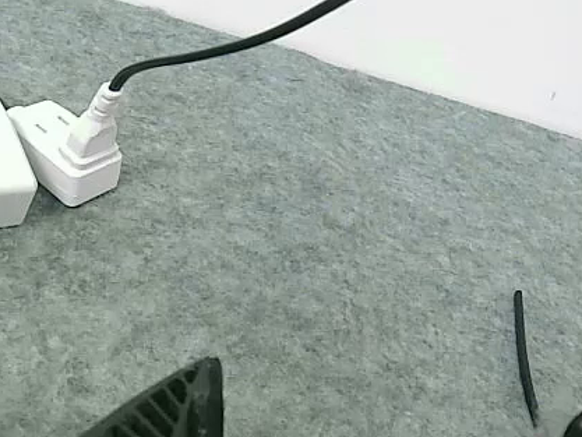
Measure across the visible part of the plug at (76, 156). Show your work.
Actual size ≈ 3.9 cm
Endpoints: (64, 107), (87, 199)
Apparent size = √((87 - 64)² + (199 - 107)²) = 95 px
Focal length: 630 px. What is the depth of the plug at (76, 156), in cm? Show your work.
Distance = focal length × actual size / apparent size = 630 × 3.9 / 95 = 25.9 cm
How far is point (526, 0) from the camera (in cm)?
38.3
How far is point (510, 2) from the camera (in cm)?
38.4
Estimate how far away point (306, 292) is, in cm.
25.8
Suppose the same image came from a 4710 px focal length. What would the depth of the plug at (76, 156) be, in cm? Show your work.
Distance = focal length × actual size / apparent size = 4710 × 3.9 / 95 = 193.4 cm
